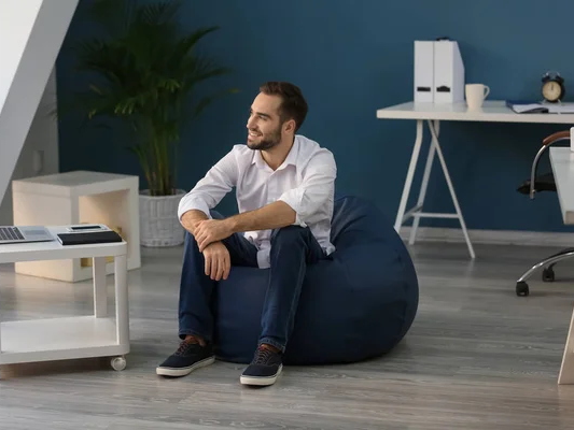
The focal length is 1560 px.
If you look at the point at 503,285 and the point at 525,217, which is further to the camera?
the point at 525,217

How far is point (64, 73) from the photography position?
9.09 meters

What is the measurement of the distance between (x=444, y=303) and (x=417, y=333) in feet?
2.24

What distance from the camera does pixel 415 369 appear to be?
5215 mm

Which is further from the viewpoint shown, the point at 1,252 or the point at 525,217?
the point at 525,217

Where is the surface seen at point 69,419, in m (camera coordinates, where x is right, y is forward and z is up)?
(-0.64, 4.55, -0.60)

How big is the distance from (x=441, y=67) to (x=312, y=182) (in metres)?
2.69

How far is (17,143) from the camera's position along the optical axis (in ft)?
21.9

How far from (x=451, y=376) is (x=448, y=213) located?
333 cm

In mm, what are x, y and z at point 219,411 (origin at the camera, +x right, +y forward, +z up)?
(-202, 4634, -585)

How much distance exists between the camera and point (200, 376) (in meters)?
5.11

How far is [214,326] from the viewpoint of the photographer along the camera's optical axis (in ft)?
17.4

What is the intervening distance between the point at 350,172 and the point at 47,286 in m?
2.19

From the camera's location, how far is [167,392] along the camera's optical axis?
16.0ft

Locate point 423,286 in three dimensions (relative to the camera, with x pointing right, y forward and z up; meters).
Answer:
(0.61, 6.93, -0.32)

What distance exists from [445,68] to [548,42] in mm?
594

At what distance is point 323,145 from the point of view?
28.1 ft

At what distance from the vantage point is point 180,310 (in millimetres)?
5229

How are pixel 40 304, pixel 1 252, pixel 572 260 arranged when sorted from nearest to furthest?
pixel 1 252 → pixel 40 304 → pixel 572 260

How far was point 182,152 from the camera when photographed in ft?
29.3

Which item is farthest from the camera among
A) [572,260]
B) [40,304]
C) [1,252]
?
[572,260]

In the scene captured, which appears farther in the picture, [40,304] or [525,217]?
[525,217]

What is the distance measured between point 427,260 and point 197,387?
9.63 ft
